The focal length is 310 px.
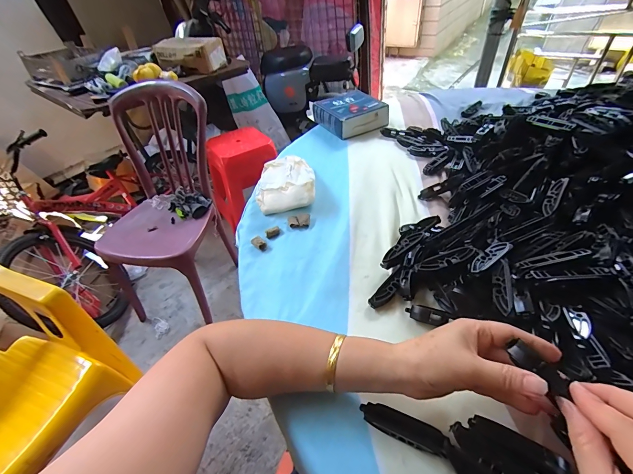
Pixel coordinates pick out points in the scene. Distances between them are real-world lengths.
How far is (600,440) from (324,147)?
65.3 cm

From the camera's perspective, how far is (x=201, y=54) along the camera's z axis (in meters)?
1.568

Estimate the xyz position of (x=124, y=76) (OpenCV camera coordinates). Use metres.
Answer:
(-0.955, -0.800, 1.531)

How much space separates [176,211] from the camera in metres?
1.274

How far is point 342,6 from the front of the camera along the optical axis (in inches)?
93.73

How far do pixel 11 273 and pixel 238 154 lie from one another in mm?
971

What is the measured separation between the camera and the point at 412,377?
0.833ft

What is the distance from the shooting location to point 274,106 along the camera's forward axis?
2.553 meters

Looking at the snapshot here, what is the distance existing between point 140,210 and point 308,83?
4.989 ft

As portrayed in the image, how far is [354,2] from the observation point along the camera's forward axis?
2.361 m

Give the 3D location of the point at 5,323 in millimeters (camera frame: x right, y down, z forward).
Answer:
(-1263, 353, 1252)

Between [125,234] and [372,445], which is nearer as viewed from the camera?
[372,445]

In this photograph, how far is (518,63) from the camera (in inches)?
84.77

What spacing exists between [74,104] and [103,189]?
44.5 cm

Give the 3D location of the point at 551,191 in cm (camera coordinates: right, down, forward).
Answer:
(33.3, -6.4, 43.6)

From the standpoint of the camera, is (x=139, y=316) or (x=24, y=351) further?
(x=139, y=316)

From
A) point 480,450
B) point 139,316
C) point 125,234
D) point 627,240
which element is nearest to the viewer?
point 480,450

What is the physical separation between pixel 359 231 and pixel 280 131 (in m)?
2.111

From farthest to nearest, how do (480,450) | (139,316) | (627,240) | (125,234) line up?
(139,316) → (125,234) → (627,240) → (480,450)

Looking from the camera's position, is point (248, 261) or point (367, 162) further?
point (367, 162)

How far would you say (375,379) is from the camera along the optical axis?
0.879 ft

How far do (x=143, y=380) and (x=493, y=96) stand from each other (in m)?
1.044

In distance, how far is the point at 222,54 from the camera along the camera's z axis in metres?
1.718
